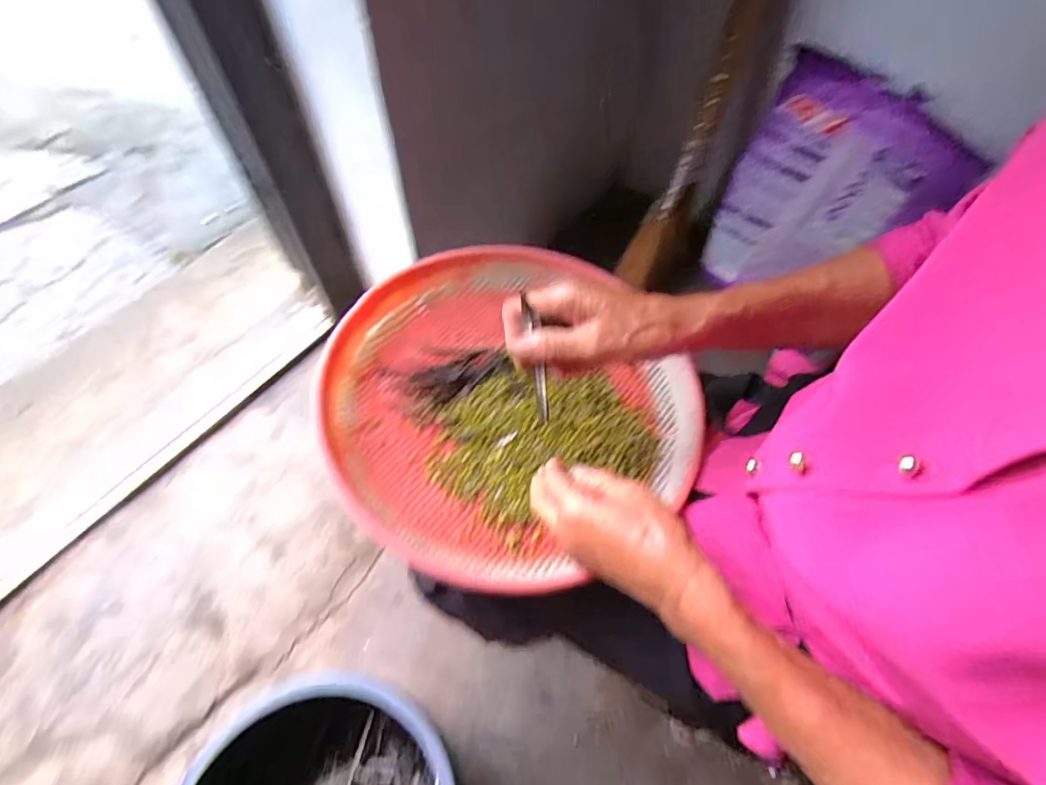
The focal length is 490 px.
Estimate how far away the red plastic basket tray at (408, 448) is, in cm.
47.1
